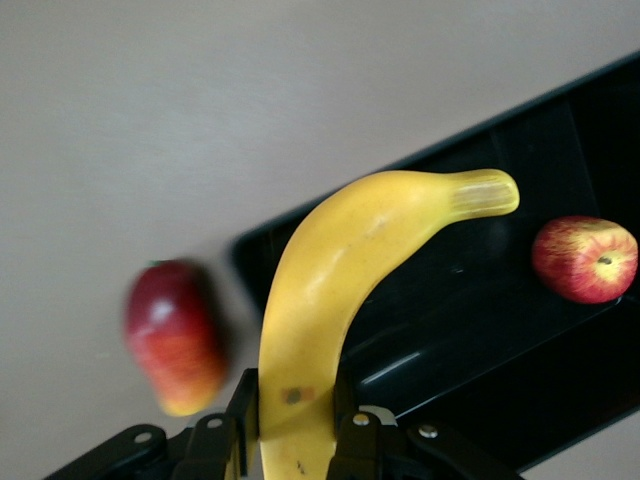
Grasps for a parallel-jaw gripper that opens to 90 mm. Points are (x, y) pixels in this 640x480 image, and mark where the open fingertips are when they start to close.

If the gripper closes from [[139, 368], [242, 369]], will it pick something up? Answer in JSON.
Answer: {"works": true}

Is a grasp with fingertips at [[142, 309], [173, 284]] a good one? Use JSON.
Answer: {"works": false, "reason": "too_narrow"}

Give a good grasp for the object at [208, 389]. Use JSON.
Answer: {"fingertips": [[123, 349], [230, 305]]}

